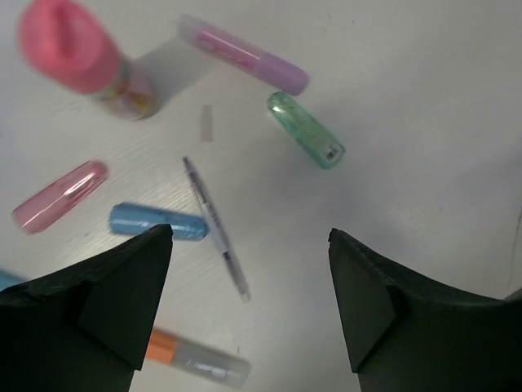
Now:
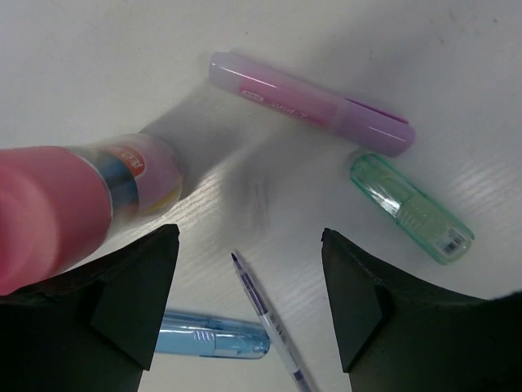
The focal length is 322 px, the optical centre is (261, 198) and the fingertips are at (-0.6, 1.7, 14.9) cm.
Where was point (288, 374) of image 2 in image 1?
[219, 254]
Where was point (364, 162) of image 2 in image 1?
[276, 97]
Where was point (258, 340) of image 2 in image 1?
[199, 225]
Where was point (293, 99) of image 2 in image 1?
[231, 47]
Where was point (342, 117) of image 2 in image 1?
[262, 61]
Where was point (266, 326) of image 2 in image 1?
[205, 213]
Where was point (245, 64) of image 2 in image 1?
[201, 23]
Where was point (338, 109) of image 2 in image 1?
[260, 56]
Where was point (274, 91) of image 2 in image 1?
[219, 42]
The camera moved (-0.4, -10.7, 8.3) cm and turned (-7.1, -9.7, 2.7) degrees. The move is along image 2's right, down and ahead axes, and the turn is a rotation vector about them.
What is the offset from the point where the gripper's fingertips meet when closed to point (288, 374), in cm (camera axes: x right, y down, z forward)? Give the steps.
Match in image 1: (219, 254)
Lens distortion: small
Corrected for the turn = (219, 254) rotated by (7.1, 9.7, -2.7) degrees = (276, 214)
Shift in y = 214 - 374 = -160 px
Pixels from centre = 214 - 198 = 16 px
Depth = (focal length * move down - pixels from centre * move ahead) / shift = (322 * (-10.7) - 16 * 8.3) / (-160) = (-3445.4 - 132.8) / (-160) = -3578.2 / (-160) = 22.4 cm
Right of the camera = (x - centre x) * depth / focal length = (288 - 261) * 22.4 / 322 = 1.9 cm
Down from the camera = (y - centre y) * depth / focal length = (374 - 198) * 22.4 / 322 = 12.2 cm
From the fingertips = (right, down, depth) - fingertips = (1.9, 12.2, 22.4) - (-0.6, 1.7, 14.9) = (2.5, 10.5, 7.5) cm
Would the fingertips close on that exact spot? no
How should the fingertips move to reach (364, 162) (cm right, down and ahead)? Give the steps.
Match in image 1: (276, 97)
Lens distortion: small
Corrected for the turn = (276, 97) rotated by (7.1, 9.7, -2.7) degrees = (328, 46)
Shift in y = 46 - 162 = -116 px
Pixels from centre = 46 - 198 = -152 px
Depth = (focal length * move down - pixels from centre * move ahead) / shift = (322 * (-10.7) - (-152) * 8.3) / (-116) = (-3445.4 - (-1261.6)) / (-116) = -2183.8 / (-116) = 18.8 cm
Right of the camera = (x - centre x) * depth / focal length = (364 - 261) * 18.8 / 322 = 6.0 cm
Down from the camera = (y - centre y) * depth / focal length = (162 - 198) * 18.8 / 322 = -2.1 cm
From the fingertips = (right, down, depth) - fingertips = (6.0, -2.1, 18.8) - (-0.6, 1.7, 14.9) = (6.6, -3.8, 3.9) cm
Would the fingertips close on that exact spot? no
